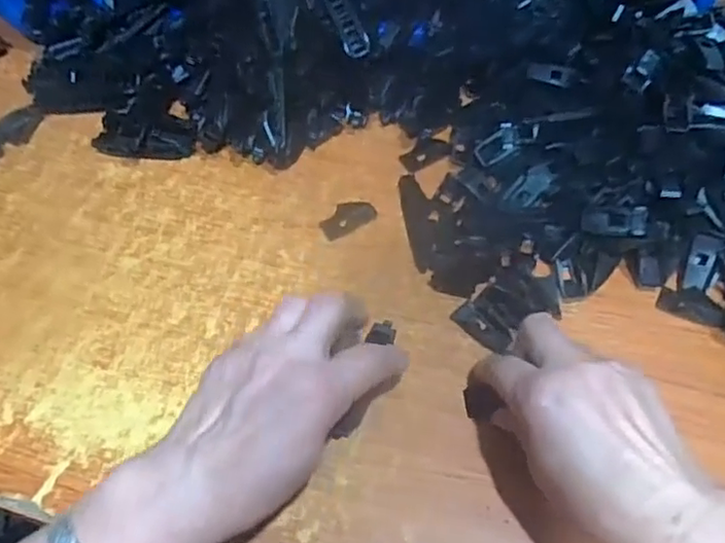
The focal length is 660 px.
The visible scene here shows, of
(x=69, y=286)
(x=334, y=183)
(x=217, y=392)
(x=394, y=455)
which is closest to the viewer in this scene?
(x=217, y=392)

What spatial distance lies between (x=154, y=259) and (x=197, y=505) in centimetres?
22.0

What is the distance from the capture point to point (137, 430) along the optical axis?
0.395 metres

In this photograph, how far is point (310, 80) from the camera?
1.699ft

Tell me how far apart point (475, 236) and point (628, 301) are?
0.372 feet

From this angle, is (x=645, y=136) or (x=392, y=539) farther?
(x=645, y=136)

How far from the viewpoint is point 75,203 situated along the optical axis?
0.495 m

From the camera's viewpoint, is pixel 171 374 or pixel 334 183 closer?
pixel 171 374

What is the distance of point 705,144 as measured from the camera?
1.469 ft

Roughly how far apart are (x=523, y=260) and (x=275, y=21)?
0.885 ft

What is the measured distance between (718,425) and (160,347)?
1.158 ft

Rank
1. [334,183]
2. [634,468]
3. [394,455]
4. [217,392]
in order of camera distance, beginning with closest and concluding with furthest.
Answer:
[634,468], [217,392], [394,455], [334,183]

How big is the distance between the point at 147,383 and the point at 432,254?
21.1cm

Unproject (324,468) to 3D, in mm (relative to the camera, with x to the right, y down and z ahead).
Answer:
(-22, 115, 383)

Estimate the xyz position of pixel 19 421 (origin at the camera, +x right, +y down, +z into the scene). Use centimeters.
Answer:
(-20.8, 9.1, 39.7)

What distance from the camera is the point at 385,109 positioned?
540 millimetres

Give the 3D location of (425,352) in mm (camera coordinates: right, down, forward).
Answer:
(41, 53, 427)

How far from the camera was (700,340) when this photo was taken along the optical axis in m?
0.430

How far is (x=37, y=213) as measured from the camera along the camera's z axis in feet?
1.609

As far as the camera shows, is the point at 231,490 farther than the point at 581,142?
No

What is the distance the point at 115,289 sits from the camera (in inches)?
17.77

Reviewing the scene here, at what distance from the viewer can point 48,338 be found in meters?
0.428

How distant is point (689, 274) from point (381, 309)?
0.212 metres
